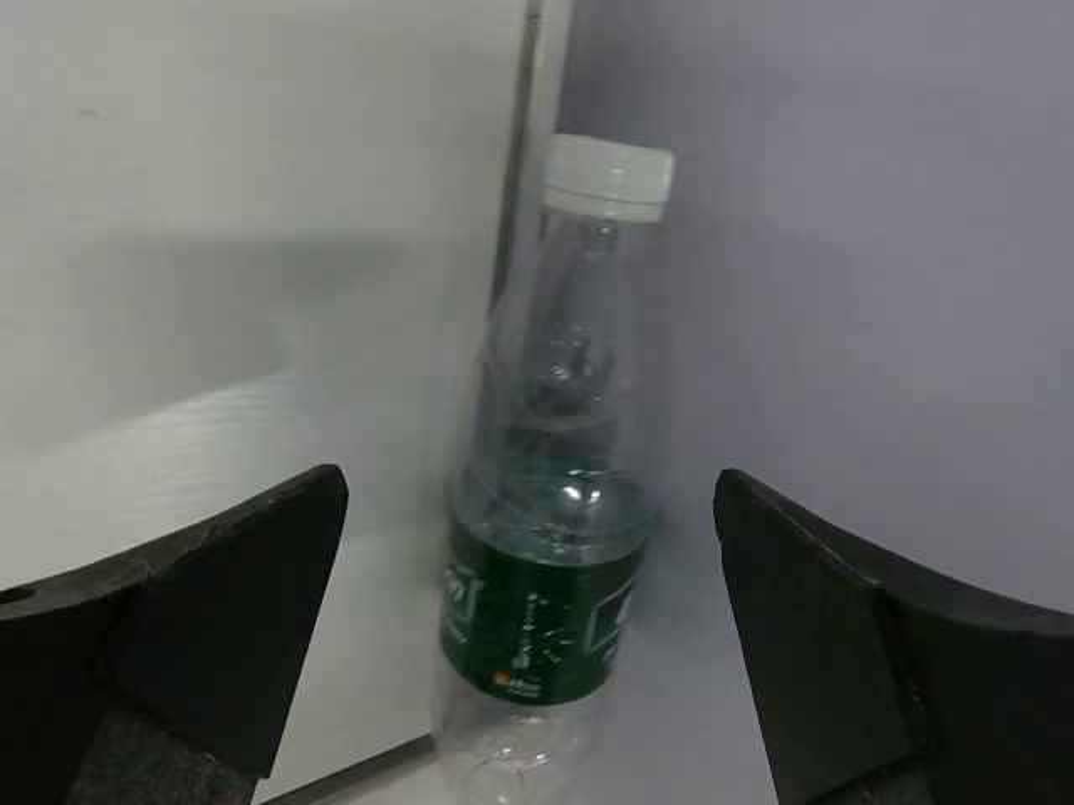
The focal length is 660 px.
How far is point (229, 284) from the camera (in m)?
0.15
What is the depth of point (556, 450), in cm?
18.9
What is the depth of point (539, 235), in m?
0.20
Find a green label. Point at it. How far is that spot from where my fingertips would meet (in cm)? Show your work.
Where the fingertips would meet: pixel (525, 482), depth ≈ 14.9 cm
Green label: pixel (531, 629), depth ≈ 19.0 cm
Forward = object depth − fingertip depth = 19.0 − 14.9 = 4.1 cm
Right of the fingertips ≈ 0.0 cm
Down from the fingertips ≈ 4.8 cm
Total distance = √(forward² + right² + down²) = √(4.1² + 0.0² + 4.8²) = 6.3 cm
